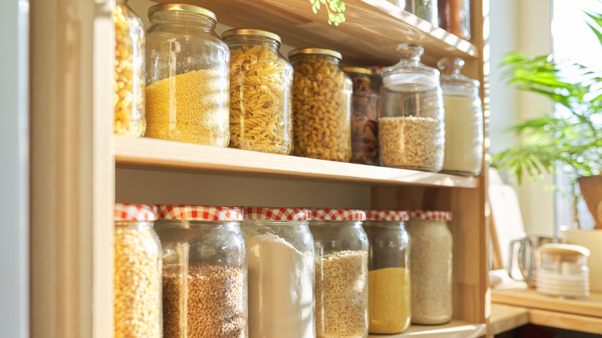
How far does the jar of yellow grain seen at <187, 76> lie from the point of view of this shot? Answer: roughly 100.6 cm
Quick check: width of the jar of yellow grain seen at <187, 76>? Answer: roughly 10.1 cm
